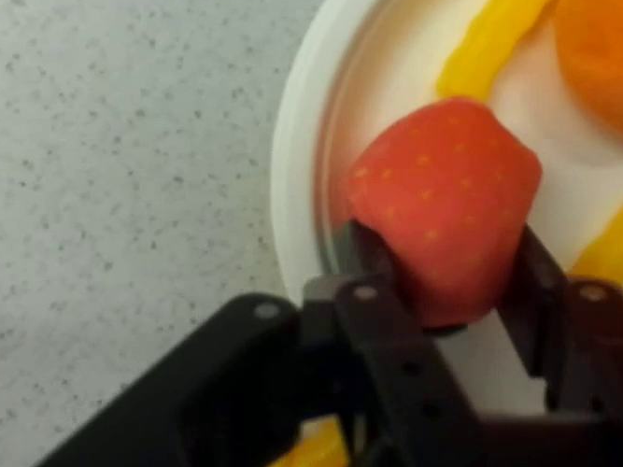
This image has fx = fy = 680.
The red strawberry-like toy @ (442, 182) less wide than 23 mm?
nope
I want to know how far the white plate @ (404, 0) is from the camera. Give it in mm. Use a full sentence.
The camera is separated from the white plate @ (404, 0) by 171 mm.
What's the z-distance of the red strawberry-like toy @ (442, 182) from the camera, in mm? Use a full sentence.
The distance from the camera to the red strawberry-like toy @ (442, 182) is 148 mm.
